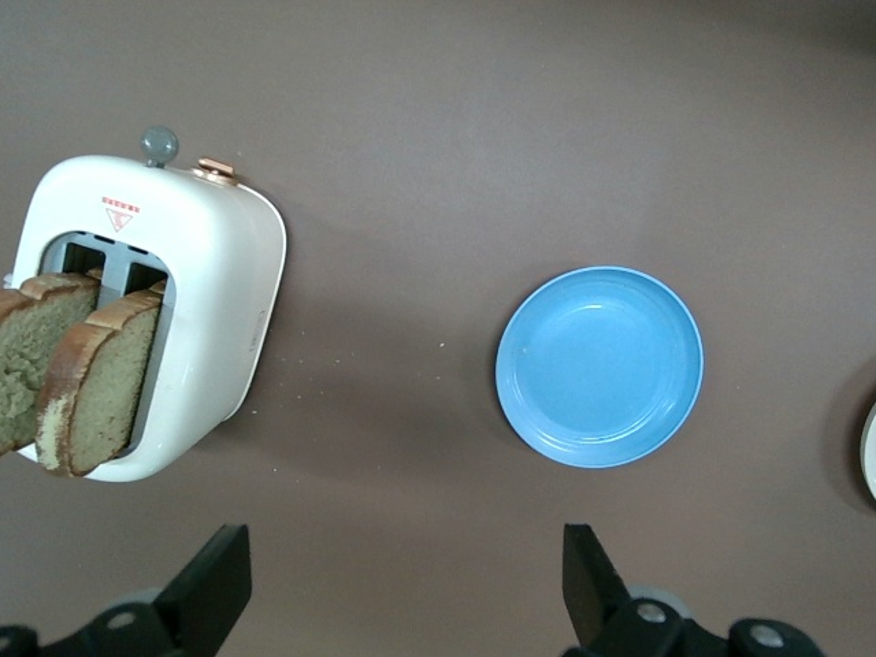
Is the blue plate seen at x=600, y=352 within a 20 cm straight-line reach from the fingertips of the gripper? Answer yes or no. no
Against the blue plate seen at x=600, y=352, is the bread slice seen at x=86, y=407 farther from or nearer to the camera? Reply farther or closer. closer
To get the toaster onto the bread slice, is the required image direction down or up? down
Which way, left or right, should the blue plate seen at x=600, y=352 be dragged across the image to reach the toaster? left
versus the blue plate seen at x=600, y=352, is the toaster farther or closer in camera depth? closer
